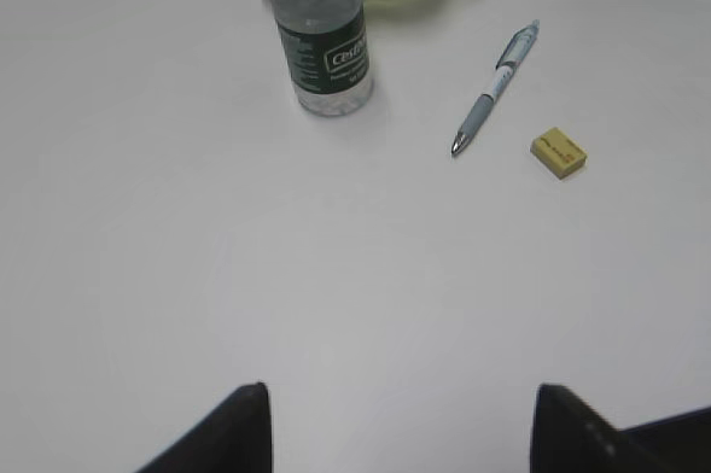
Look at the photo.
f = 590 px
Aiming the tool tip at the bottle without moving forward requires 4.8 cm left and 6.6 cm up.
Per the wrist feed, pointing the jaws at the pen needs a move up.
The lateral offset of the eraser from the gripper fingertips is 11.1 cm right.
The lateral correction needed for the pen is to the right.
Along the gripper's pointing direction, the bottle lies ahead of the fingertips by 31.0 cm.
